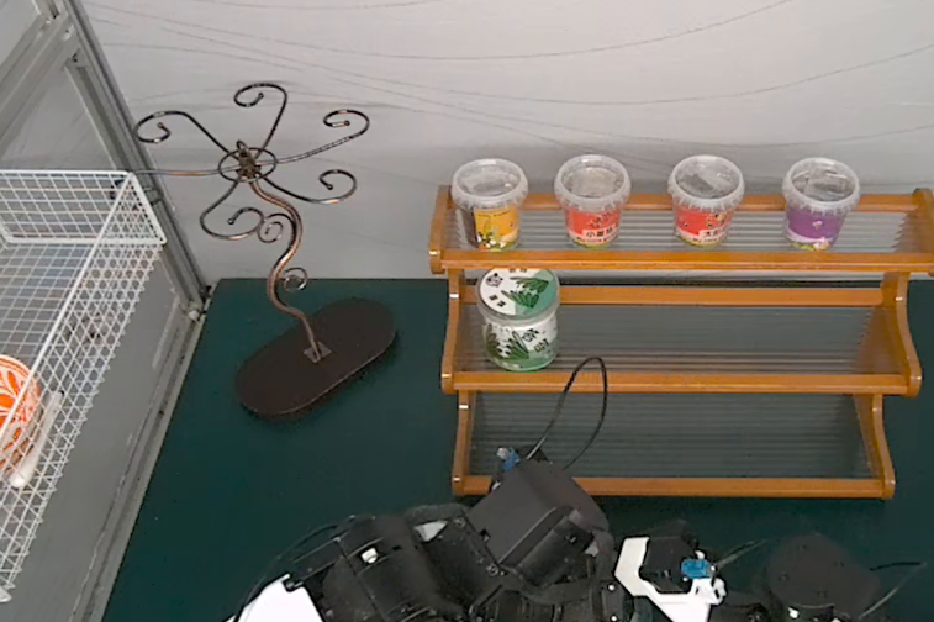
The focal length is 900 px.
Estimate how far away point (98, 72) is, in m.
1.000
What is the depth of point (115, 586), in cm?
95.9
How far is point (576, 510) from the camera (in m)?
0.521
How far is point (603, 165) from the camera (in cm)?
86.1
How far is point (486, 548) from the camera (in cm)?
51.4
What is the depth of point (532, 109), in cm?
110.5
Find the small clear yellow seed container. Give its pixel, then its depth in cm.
(490, 191), 82.8 cm
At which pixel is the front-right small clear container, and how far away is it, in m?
(819, 190), 0.842 m
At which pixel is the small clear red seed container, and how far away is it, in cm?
(592, 190), 83.7 cm
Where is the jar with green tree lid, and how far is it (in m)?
(520, 304), 0.894 m
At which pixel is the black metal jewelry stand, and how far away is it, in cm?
(339, 338), 115.6 cm
